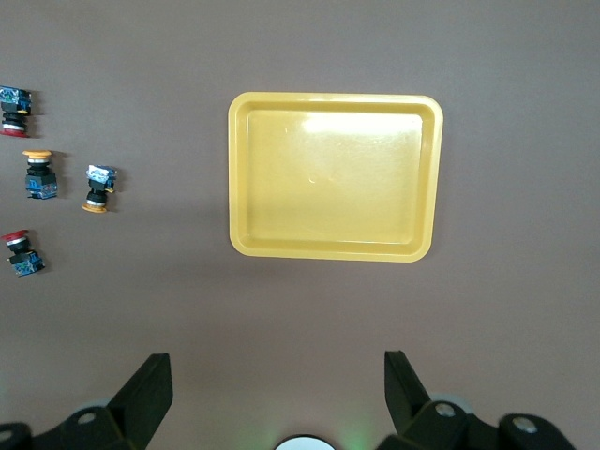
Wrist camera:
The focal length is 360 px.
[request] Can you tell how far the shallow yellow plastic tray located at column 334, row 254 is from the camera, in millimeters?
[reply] From the viewpoint of this photo, the shallow yellow plastic tray located at column 334, row 254 is 603 millimeters away.
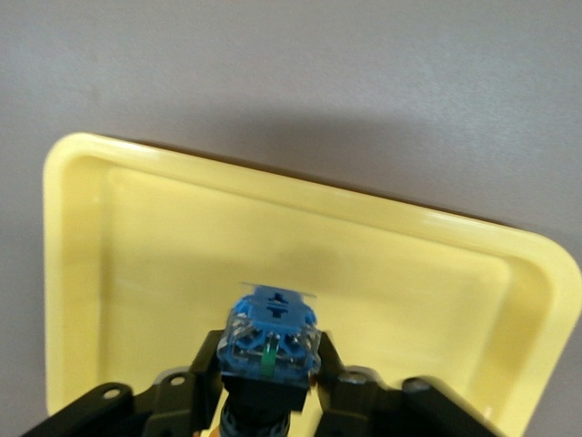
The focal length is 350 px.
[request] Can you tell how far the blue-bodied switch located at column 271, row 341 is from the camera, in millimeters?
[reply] From the viewpoint of this photo, the blue-bodied switch located at column 271, row 341 is 120 millimeters away.
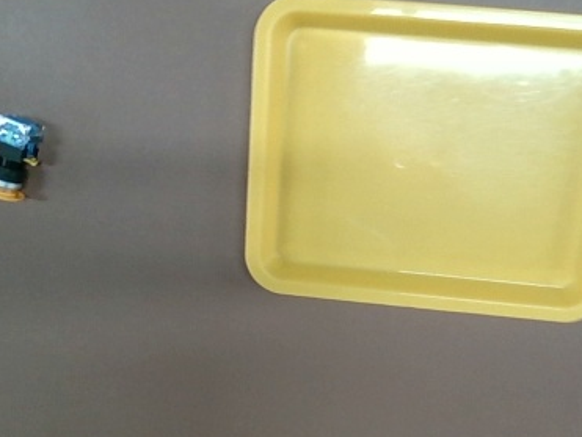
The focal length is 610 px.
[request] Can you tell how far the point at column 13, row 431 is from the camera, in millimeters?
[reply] From the viewpoint of this photo, the point at column 13, row 431 is 675 millimeters away.
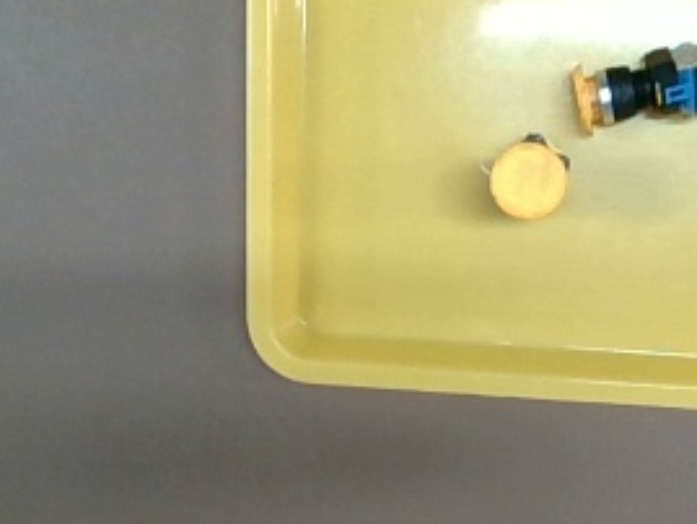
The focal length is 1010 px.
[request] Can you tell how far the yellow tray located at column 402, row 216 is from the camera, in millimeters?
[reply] From the viewpoint of this photo, the yellow tray located at column 402, row 216 is 596 millimeters away.
